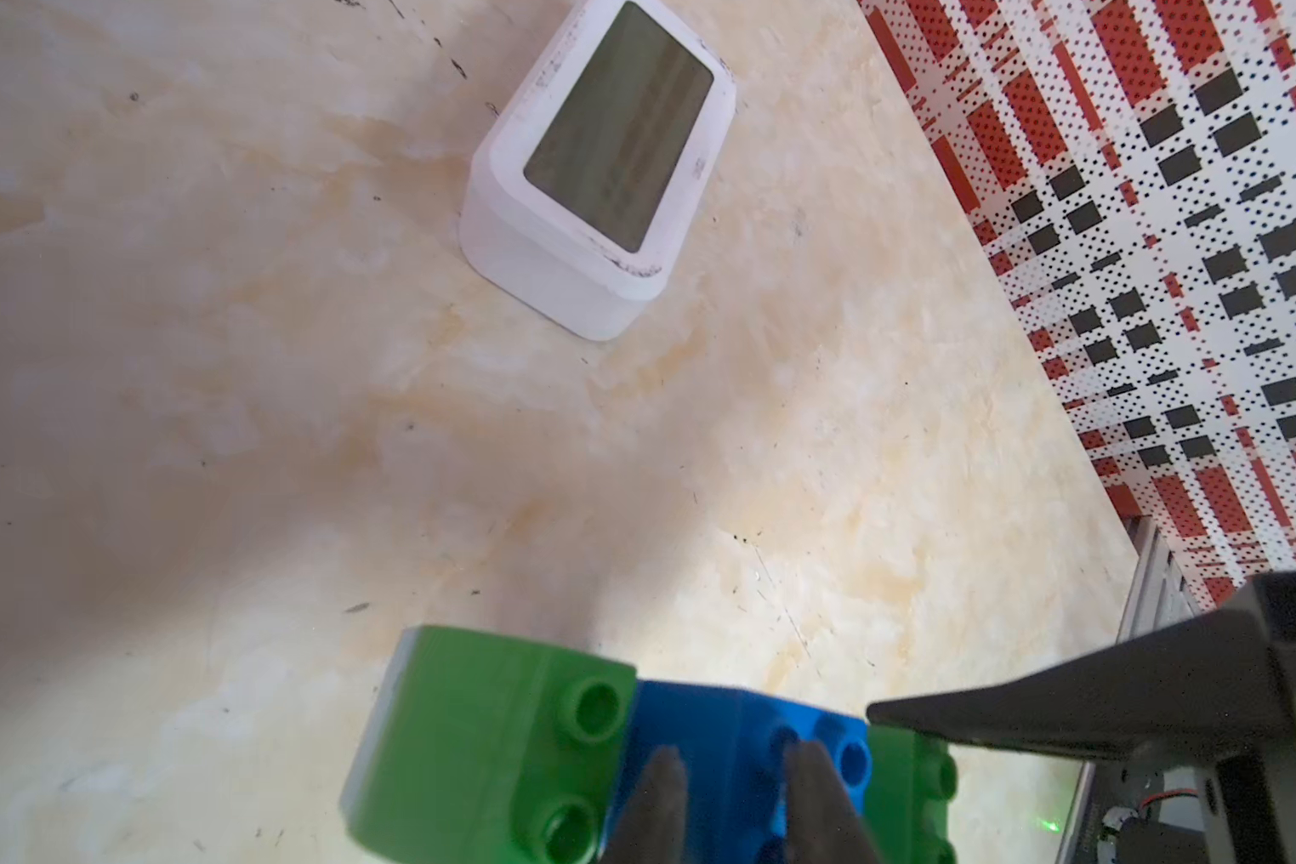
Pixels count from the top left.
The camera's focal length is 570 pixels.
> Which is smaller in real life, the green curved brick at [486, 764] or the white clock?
The green curved brick
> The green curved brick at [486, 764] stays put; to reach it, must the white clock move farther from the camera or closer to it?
Closer
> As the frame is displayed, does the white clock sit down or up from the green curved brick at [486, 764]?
Up
